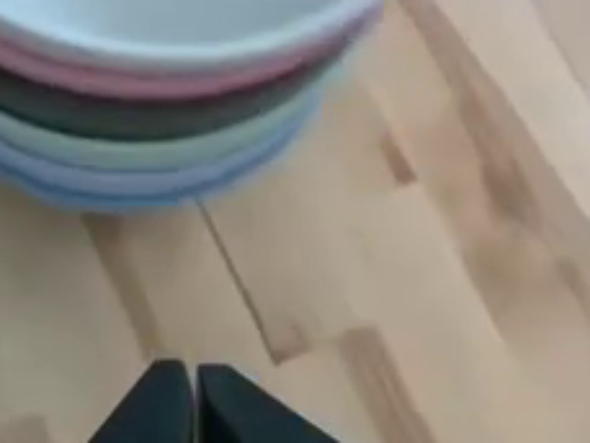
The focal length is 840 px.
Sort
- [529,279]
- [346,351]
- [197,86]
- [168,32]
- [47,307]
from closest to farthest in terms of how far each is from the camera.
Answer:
[197,86] → [168,32] → [47,307] → [346,351] → [529,279]

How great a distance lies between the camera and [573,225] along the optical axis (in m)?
0.369

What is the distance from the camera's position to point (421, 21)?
1.242 feet

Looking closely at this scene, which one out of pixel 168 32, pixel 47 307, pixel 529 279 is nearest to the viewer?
pixel 168 32

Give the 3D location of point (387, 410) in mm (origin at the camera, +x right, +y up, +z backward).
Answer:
(33, -72, -325)

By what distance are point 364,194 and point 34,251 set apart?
133mm

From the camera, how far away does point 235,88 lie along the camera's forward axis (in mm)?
190

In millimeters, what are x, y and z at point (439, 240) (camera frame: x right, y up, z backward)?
(55, -8, -351)

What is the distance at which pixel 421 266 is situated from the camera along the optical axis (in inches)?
13.62

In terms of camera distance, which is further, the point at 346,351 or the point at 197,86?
the point at 346,351

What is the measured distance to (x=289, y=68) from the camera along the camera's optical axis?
0.193 metres

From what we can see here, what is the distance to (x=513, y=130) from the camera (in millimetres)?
375

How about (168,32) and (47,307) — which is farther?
(47,307)

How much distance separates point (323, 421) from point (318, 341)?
0.030m

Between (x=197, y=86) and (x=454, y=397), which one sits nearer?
(x=197, y=86)

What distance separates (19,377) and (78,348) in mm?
24

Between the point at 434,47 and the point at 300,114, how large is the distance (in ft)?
0.498

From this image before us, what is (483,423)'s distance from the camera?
1.095 feet

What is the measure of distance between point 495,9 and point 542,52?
2.7cm

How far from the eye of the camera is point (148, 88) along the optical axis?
0.181 m

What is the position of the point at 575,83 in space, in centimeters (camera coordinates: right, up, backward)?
(11.7, 5.9, -39.0)

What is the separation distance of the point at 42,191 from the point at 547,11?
0.253m

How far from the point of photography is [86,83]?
0.591ft
